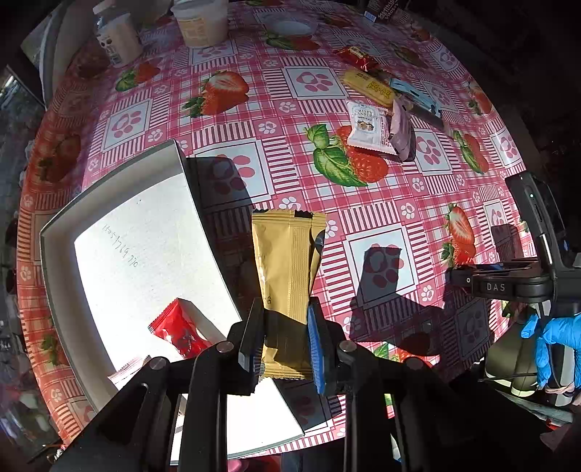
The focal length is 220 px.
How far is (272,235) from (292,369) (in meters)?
0.07

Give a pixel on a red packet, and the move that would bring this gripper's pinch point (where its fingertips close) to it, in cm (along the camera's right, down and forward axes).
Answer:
[180,332], offset (-8.7, 3.6, 3.2)

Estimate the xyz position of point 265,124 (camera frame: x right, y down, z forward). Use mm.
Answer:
(-21, -134, 218)

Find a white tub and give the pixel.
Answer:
(202, 21)

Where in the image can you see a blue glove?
(552,337)

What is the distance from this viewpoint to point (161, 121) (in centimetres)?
20.6

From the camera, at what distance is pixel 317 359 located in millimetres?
80

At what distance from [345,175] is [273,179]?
0.07 metres

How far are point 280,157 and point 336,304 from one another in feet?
0.50

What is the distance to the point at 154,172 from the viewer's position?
186mm

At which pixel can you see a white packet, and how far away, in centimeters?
(369, 125), 20.8 centimeters

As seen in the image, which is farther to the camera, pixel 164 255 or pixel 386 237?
pixel 386 237

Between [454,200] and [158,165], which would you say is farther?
[454,200]

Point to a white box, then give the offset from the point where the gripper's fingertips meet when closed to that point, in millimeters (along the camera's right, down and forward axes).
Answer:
(145, 247), offset (-134, -35, 54)

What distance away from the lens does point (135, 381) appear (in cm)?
5.4

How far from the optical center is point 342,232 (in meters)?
0.21

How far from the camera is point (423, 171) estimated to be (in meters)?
0.23

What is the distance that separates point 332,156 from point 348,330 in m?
0.18

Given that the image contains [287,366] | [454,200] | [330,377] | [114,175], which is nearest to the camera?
[330,377]

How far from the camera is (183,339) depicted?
0.16 metres

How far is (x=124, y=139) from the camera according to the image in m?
0.20

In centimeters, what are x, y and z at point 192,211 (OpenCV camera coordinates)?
(-8.6, -3.3, 19.4)

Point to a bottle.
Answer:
[116, 36]
